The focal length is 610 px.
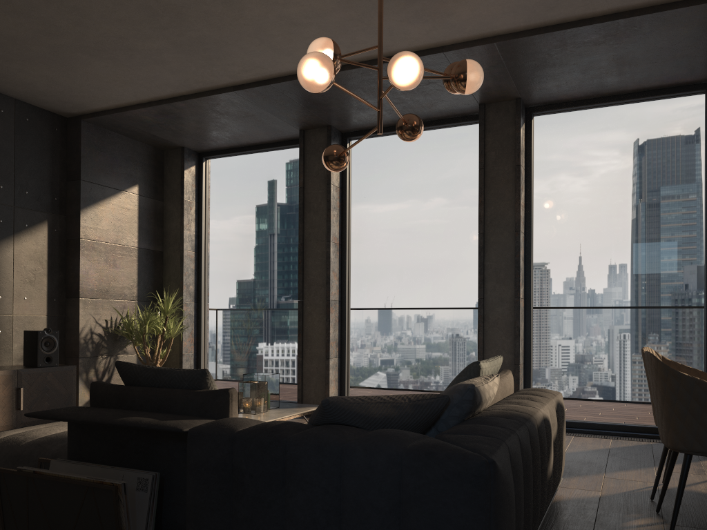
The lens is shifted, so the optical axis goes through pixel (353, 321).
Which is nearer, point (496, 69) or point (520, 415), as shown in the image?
point (520, 415)

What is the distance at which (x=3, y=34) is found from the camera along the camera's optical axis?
14.6 ft

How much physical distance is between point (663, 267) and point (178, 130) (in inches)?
195

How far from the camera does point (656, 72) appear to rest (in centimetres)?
493

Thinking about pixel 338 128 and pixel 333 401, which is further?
pixel 338 128

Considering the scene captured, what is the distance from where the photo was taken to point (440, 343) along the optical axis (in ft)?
20.0

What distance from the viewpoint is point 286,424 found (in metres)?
2.16

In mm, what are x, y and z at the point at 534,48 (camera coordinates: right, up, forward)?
(1337, 2016, 4514)

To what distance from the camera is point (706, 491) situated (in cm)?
353

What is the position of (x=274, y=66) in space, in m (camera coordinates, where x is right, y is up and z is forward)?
(-0.65, 2.08, 4.98)

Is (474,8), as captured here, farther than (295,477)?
Yes

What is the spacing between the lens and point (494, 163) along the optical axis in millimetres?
5611

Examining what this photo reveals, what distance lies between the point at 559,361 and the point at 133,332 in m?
4.34

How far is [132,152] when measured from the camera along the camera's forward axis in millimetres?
6791

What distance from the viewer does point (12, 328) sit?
224 inches

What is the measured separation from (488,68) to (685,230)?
2.17m

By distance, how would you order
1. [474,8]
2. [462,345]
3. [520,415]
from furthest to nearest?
[462,345] → [474,8] → [520,415]

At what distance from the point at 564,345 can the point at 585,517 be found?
277cm

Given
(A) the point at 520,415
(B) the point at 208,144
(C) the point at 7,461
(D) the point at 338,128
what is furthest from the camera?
(B) the point at 208,144

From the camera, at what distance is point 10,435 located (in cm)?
319

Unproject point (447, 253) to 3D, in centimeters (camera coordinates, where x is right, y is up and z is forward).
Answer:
(93, 67, 606)

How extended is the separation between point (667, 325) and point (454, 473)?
4239 mm

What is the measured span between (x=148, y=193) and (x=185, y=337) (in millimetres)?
1714
